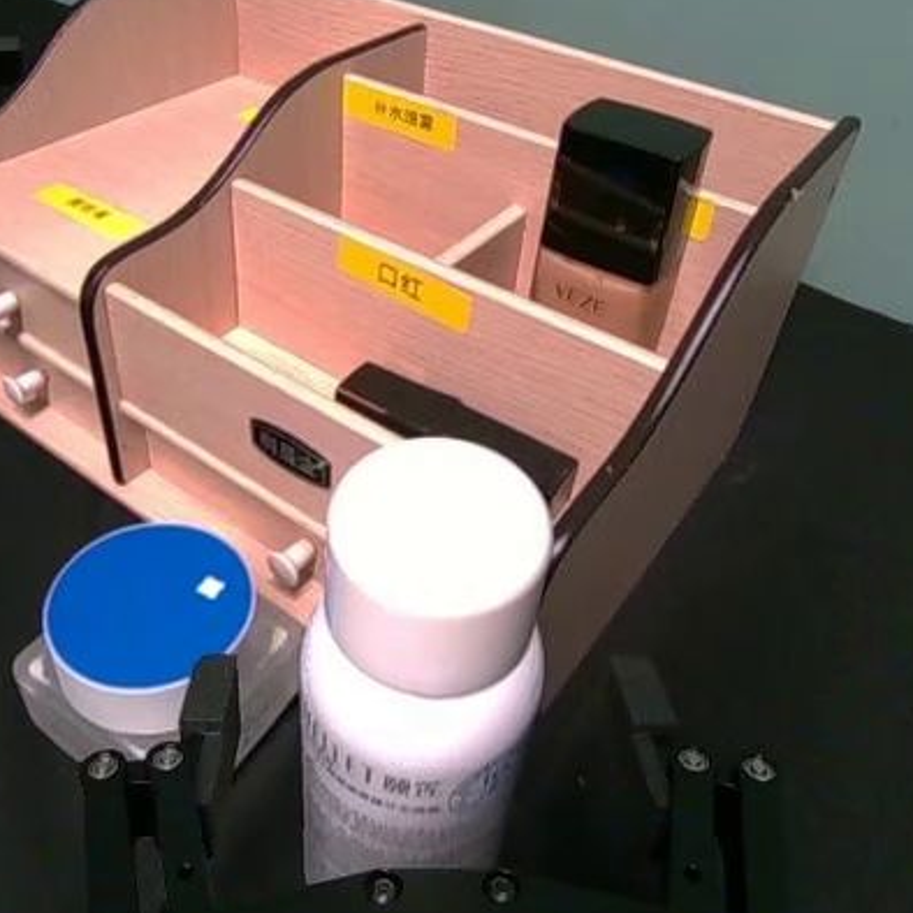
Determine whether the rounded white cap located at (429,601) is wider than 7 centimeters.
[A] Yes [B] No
[B] No
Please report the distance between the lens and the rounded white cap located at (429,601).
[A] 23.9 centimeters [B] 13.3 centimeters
[B] 13.3 centimeters
